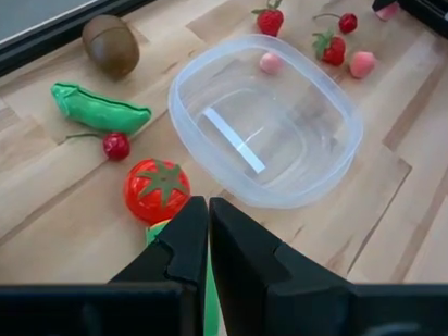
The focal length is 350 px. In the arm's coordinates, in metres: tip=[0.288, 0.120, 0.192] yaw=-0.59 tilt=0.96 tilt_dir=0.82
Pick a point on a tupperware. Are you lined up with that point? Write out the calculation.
Tupperware: pixel (265, 119)
Where the gripper would land if lowered vertically: (133, 313)
Offset right in the image ≈ 0.126 m
Offset up in the image ≈ 0.195 m
Image right, in the arm's axes = (cos(yaw), sin(yaw)) = (cos(-0.59), sin(-0.59)) = (0.831, -0.556)
Image up, in the arm's axes = (-sin(yaw), cos(yaw)) = (0.556, 0.831)
Move = offset right * image right + offset up * image up = 0.126 * (0.831, -0.556) + 0.195 * (0.556, 0.831) = (0.213, 0.092) m
Target = tip + move = (0.288, 0.120) + (0.213, 0.092) = (0.501, 0.212) m
Length of the move = sqrt(0.213^2 + 0.092^2) = 0.232 m
Lined up (within 0.02 m)? 0.232 >= 0.02, so no
